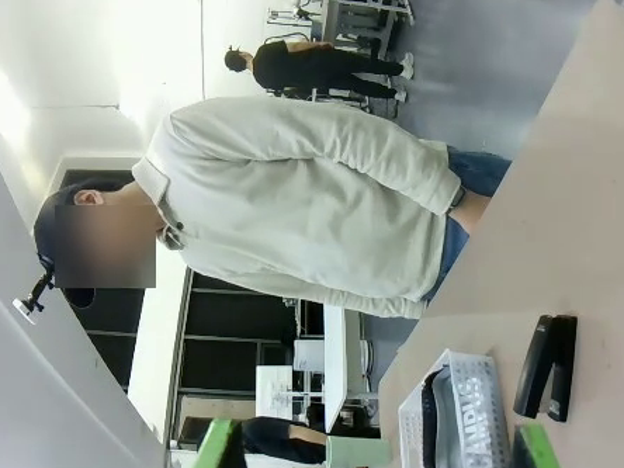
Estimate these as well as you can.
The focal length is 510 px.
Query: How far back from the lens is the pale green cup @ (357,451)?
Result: I'd estimate 3.9 ft.
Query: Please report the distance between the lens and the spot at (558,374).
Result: 1.6 ft.
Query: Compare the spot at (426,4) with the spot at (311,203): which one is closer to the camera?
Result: Going with the spot at (311,203).
